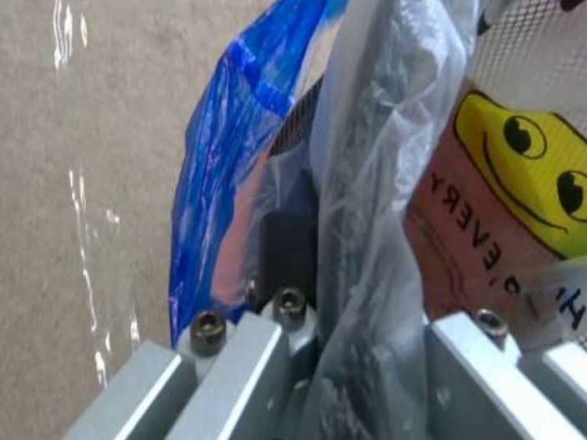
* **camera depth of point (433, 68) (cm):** 9.1
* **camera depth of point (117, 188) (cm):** 43.6
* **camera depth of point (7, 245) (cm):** 38.4
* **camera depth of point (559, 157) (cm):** 18.6
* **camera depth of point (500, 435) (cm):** 7.1
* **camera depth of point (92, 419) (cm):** 7.0
